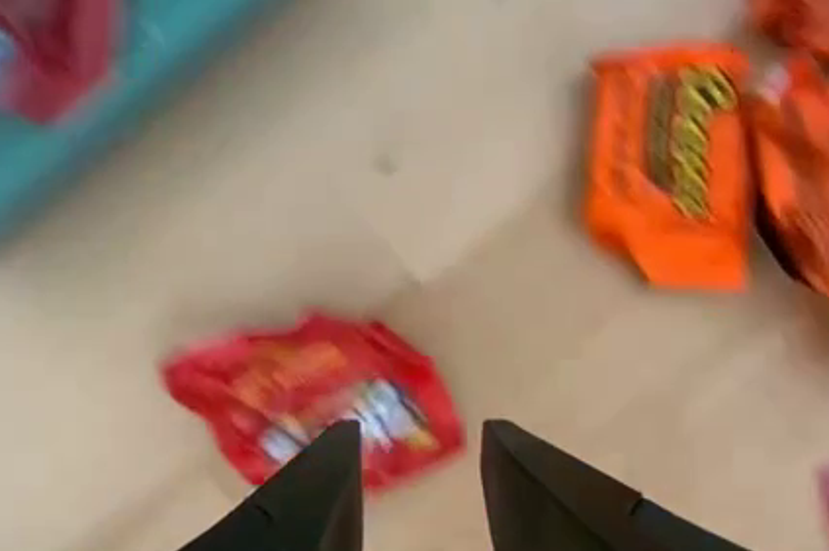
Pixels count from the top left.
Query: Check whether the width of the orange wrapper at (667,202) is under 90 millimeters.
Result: yes
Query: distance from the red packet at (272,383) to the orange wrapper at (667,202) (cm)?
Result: 13 centimeters
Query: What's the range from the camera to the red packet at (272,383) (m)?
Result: 0.18 meters
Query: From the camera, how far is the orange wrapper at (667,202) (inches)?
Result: 7 inches
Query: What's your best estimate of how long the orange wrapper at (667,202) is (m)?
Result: 0.07 meters
